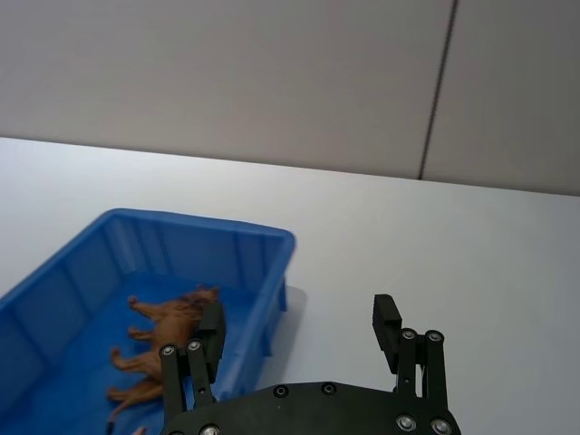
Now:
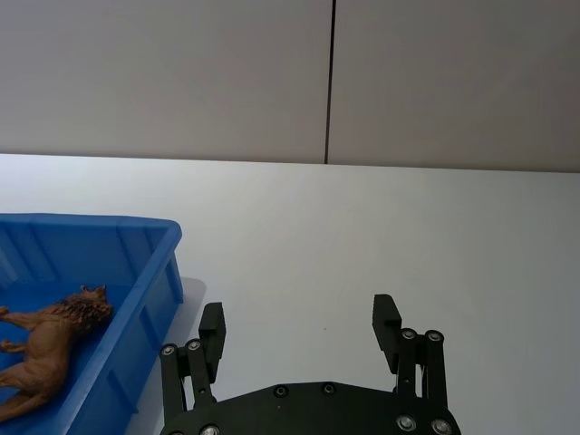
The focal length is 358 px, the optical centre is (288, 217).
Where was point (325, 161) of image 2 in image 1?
[420, 177]
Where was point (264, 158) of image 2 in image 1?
[356, 169]
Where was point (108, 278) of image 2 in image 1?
[216, 278]
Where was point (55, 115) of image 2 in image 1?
[164, 117]
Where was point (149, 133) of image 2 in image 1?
[246, 138]
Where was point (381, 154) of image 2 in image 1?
[483, 174]
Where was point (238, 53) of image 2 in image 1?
[345, 65]
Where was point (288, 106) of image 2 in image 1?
[389, 119]
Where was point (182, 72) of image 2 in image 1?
[287, 81]
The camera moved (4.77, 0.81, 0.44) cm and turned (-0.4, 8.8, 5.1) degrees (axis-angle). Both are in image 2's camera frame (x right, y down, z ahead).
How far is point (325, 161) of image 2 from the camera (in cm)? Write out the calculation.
Match in image 1: (420, 177)
Lens distortion: small
Without the rotation = (420, 177) rotated by (0.4, -8.8, -5.1) degrees = (357, 167)
Disparity in x = 357 - 325 = 32 px
Pixels from centre = 357 - 288 = 69 px
Depth = (focal length * move right - pixels from centre * move ahead) / disparity = (358 * 4.77 - 69 * 0.44) / 32 = (1707.66 - 30.36) / 32 = 1677.3 / 32 = 52.4 cm
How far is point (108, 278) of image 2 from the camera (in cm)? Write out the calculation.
Match in image 1: (216, 278)
Lens distortion: small
Without the rotation = (216, 278) rotated by (0.4, -8.8, -5.1) degrees = (163, 287)
Disparity in x = 163 - 108 = 55 px
Pixels from centre = 163 - 288 = -125 px
Depth = (focal length * move right - pixels from centre * move ahead) / disparity = (358 * 4.77 - (-125) * 0.44) / 55 = (1707.66 - (-55)) / 55 = 1762.66 / 55 = 32.0 cm
